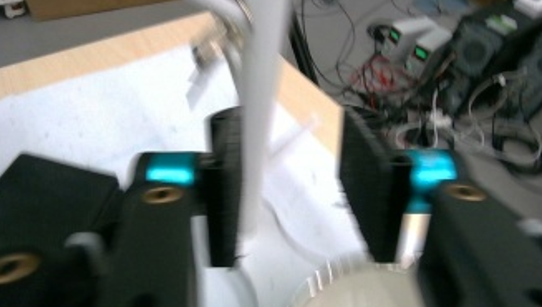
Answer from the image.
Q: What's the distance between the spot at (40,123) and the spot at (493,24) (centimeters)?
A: Somewhere around 135.9 cm.
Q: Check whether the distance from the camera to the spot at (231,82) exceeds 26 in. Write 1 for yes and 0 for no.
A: 0
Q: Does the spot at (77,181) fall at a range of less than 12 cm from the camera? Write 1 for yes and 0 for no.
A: 0
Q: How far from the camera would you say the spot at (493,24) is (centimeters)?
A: Roughly 121.4 cm from the viewpoint.
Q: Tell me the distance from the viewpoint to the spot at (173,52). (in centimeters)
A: About 44.6 cm.
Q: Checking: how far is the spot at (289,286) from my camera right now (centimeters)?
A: About 25.4 cm.
